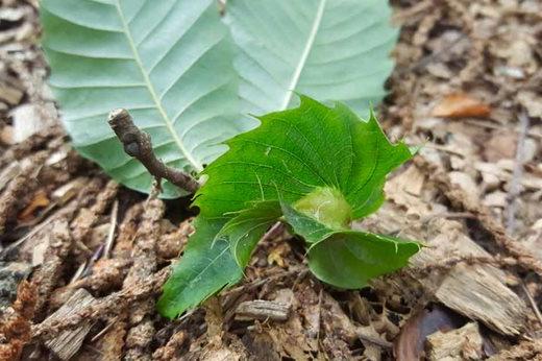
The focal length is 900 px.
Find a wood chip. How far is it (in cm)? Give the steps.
Pixel: (483, 298)
Endpoints: (446, 278), (523, 322)
Span in pixels = √((523 − 446)² + (322 − 278)²) = 89 px
True span ≈ 2.5 cm
Depth = focal length × true span ÷ span in pixels = 900 × 2.5 ÷ 89 = 25.3 cm
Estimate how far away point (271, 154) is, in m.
0.233
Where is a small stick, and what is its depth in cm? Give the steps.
Pixel: (516, 174)
Endpoints: (509, 234), (524, 113)
Span in pixels = √((524 − 509)² + (234 − 113)²) = 122 px
True span ≈ 4.0 cm
Depth = focal length × true span ÷ span in pixels = 900 × 4.0 ÷ 122 = 29.5 cm
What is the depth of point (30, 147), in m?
0.292
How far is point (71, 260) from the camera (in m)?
0.263
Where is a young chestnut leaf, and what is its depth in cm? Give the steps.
Pixel: (298, 190)
Endpoints: (158, 303), (404, 144)
Span in pixels = √((404 − 158)² + (303 − 144)²) = 293 px
True span ≈ 7.7 cm
Depth = focal length × true span ÷ span in pixels = 900 × 7.7 ÷ 293 = 23.7 cm
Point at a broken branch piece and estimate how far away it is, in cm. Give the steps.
Pixel: (145, 150)
Endpoints: (109, 115), (193, 192)
Span in pixels = √((193 − 109)² + (192 − 115)²) = 114 px
True span ≈ 2.9 cm
Depth = focal length × true span ÷ span in pixels = 900 × 2.9 ÷ 114 = 22.9 cm
